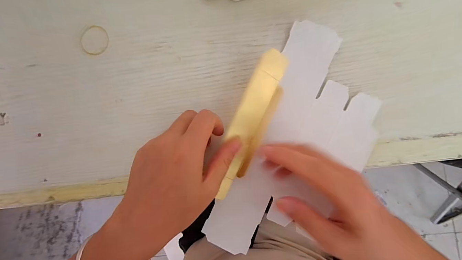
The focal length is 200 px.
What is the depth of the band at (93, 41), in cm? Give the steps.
Edges: (94, 25), (94, 55)
True size ~ 3.6 cm
Size in the image = 55 - 25 = 30 px
Depth = focal length * true size / size in the image = 200 * 3.6 / 30 = 24.0 cm
